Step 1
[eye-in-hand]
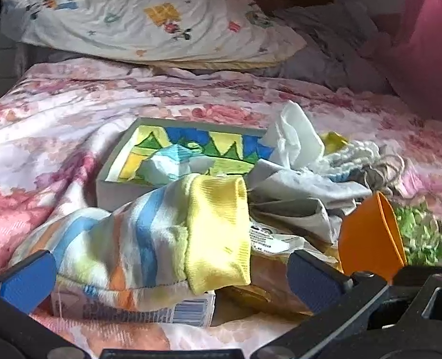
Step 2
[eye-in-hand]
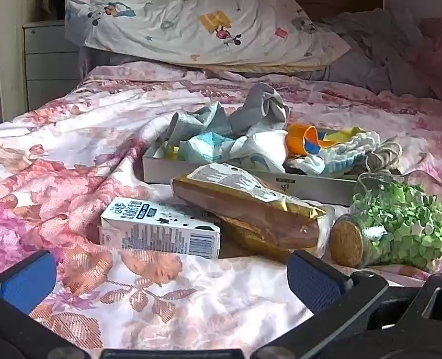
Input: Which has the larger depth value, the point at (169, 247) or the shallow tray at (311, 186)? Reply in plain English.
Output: In this photo, of the point at (169, 247) and the shallow tray at (311, 186), the more distant one is the shallow tray at (311, 186).
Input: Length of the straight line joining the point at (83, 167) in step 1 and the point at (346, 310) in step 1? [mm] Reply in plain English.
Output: Going straight from the point at (83, 167) in step 1 to the point at (346, 310) in step 1 covers 361 millimetres.
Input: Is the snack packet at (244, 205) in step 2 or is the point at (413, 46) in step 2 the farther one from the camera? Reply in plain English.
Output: Out of the snack packet at (244, 205) in step 2 and the point at (413, 46) in step 2, the one further from the camera is the point at (413, 46) in step 2.
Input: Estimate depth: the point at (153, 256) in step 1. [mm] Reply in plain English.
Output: The camera sees the point at (153, 256) in step 1 at a depth of 206 millimetres.
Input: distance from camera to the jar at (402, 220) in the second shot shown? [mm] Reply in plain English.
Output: Measured from the camera, the jar at (402, 220) in the second shot shown is 312 millimetres away.
